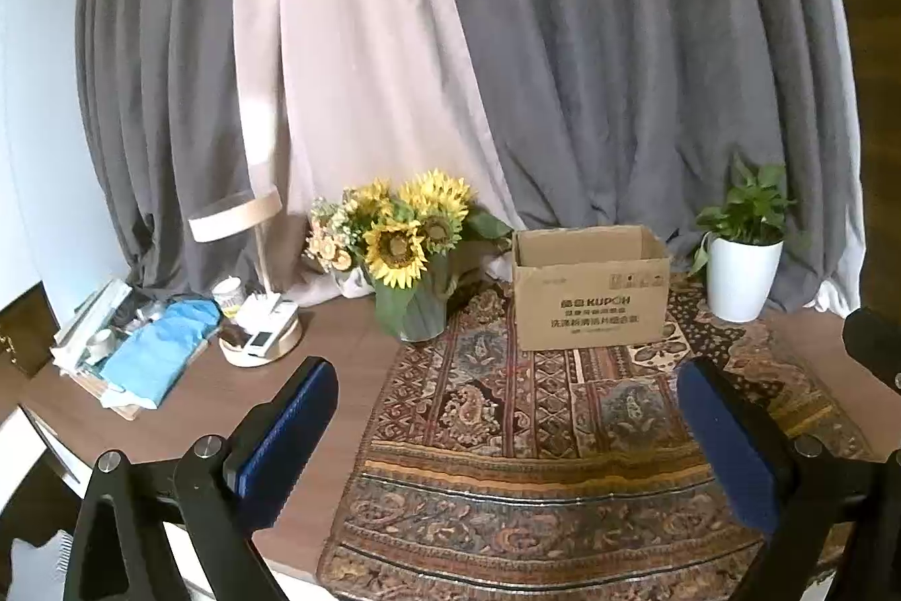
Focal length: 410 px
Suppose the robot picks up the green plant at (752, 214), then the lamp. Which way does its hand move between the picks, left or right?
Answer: Left.
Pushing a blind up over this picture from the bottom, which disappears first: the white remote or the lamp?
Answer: The white remote.
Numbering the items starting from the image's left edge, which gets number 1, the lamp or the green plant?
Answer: The lamp.
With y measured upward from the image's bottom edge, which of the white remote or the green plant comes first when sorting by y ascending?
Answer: The white remote.
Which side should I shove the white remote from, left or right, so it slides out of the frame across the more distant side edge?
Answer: Left.
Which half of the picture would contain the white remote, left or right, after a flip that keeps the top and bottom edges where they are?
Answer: Right.
